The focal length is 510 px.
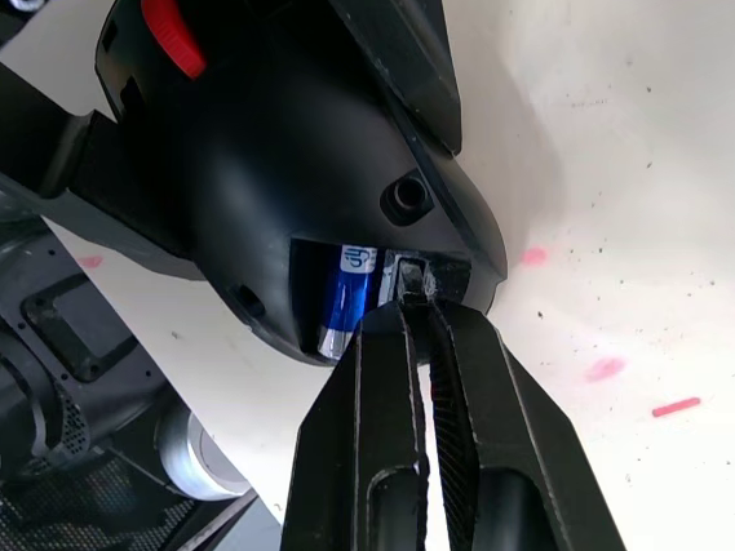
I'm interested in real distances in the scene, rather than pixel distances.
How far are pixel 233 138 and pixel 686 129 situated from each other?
0.300 feet

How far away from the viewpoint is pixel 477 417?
6.4 centimetres

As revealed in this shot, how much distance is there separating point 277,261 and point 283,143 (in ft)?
0.077

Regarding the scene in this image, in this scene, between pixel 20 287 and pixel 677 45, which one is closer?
pixel 677 45

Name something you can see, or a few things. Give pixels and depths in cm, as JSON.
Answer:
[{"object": "battery", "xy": [346, 301], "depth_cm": 11.5}]

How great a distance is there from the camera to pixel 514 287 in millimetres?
127

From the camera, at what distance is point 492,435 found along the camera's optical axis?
0.203 feet

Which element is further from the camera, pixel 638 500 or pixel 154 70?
pixel 638 500

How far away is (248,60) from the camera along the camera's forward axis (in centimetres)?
9.1

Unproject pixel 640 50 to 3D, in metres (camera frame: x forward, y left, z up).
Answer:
(0.100, -0.054, 0.045)

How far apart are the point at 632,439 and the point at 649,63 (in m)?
0.094

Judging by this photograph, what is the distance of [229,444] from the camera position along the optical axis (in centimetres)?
17.5

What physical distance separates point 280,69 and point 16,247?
0.326 m

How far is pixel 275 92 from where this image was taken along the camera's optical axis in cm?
9.1

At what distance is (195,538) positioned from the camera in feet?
0.939

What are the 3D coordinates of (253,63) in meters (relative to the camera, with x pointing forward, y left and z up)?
(0.090, 0.020, 0.038)

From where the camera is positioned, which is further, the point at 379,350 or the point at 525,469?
the point at 379,350

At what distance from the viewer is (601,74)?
10.4cm
